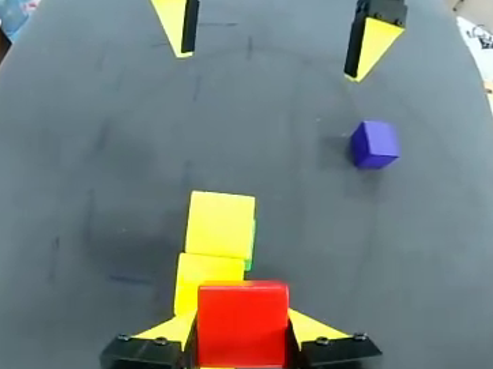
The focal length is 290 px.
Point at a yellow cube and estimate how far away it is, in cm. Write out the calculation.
Location: (219, 232)
Edge pixels: (187, 221), (254, 229)
Apparent size = sqrt((254 - 187)^2 + (229 - 221)^2) = 67 px
Real size: about 3.2 cm
Depth = focal length * real size / apparent size = 290 * 3.2 / 67 = 13.9 cm
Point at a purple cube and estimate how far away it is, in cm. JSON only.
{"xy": [373, 138], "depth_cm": 21.1}
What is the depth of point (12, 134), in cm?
23.6
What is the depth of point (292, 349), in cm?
8.7
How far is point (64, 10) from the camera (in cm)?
28.0
